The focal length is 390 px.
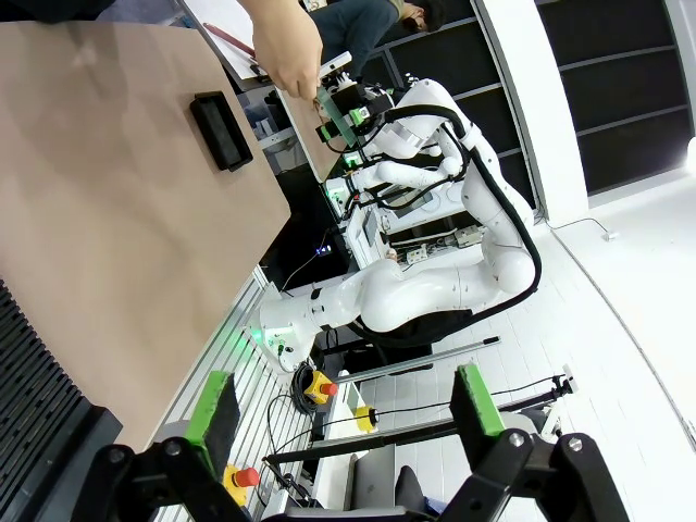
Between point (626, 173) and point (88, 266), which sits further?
point (626, 173)

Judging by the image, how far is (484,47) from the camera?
3886mm

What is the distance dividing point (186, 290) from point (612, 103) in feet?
17.636

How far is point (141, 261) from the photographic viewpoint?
51.8cm

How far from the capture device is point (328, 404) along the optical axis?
1227 mm

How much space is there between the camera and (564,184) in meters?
4.409

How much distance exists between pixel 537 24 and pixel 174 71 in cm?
434.4

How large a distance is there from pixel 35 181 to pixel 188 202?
319 millimetres

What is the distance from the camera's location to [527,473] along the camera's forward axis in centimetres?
9.0

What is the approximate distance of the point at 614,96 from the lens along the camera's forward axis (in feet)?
12.672

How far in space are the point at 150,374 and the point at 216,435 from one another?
43.0cm

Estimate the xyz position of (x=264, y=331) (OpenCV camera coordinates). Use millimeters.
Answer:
(-217, 169, 1018)

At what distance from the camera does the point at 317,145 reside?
213.8 centimetres

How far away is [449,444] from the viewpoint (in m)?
2.601

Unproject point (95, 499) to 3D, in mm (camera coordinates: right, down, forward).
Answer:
(-61, 57, 70)

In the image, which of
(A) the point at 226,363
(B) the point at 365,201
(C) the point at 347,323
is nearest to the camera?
(A) the point at 226,363

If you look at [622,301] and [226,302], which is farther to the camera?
[622,301]

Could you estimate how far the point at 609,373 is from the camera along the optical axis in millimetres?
2489

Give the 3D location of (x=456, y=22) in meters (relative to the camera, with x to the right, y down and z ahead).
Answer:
(1.227, -2.756, 3.736)

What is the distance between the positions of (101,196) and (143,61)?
33.4cm

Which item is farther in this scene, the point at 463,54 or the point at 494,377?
the point at 463,54

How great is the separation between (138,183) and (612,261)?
4.295 m

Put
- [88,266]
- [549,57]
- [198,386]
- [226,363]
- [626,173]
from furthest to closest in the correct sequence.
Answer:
[626,173]
[549,57]
[226,363]
[198,386]
[88,266]
